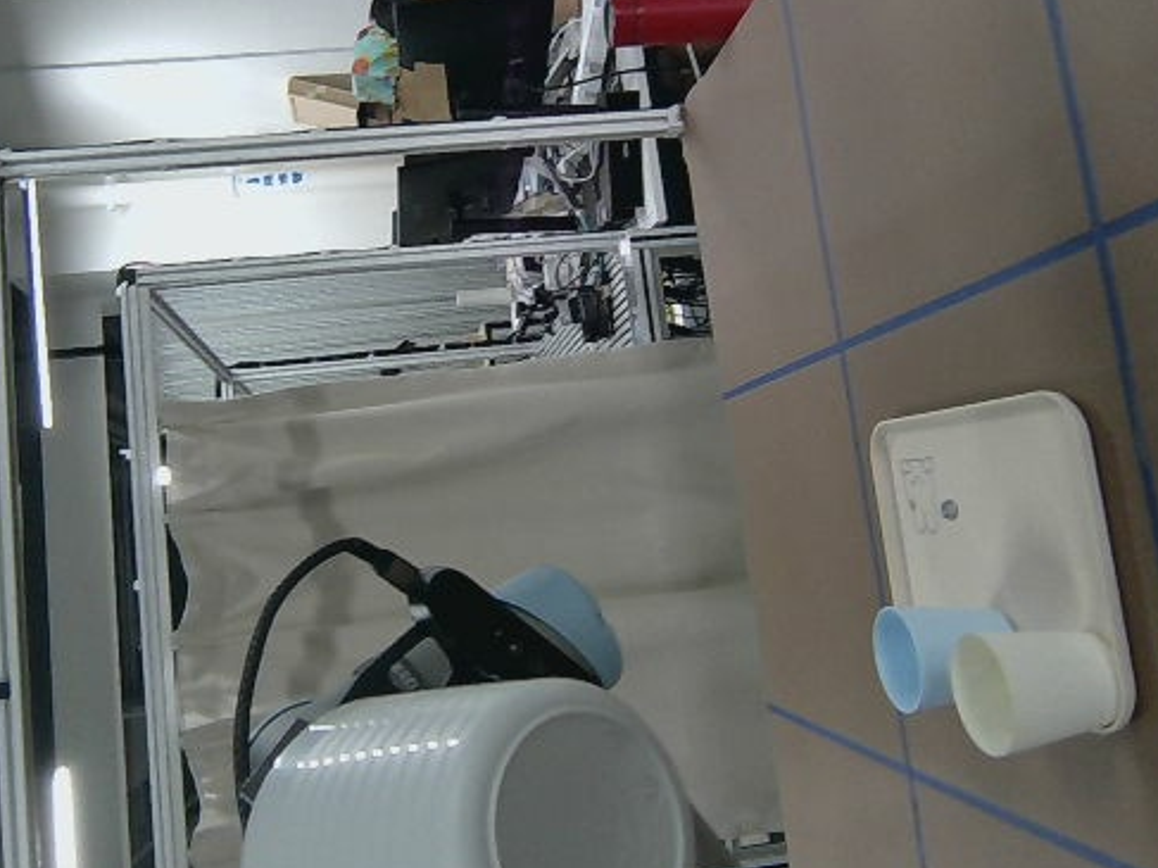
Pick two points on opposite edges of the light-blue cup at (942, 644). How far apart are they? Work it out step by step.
Actual span: about 6.6 cm
Edge pixels: (942, 609), (942, 705)
Span in pixels = 705 - 609 = 96 px
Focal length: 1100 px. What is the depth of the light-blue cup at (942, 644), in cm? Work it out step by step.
Depth = focal length * actual span / span in pixels = 1100 * 6.6 / 96 = 75.6 cm
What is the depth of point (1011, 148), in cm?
75.5
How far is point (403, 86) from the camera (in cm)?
226.1
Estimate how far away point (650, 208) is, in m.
2.134
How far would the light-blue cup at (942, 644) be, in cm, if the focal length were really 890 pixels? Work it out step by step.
Depth = focal length * actual span / span in pixels = 890 * 6.6 / 96 = 61.2 cm
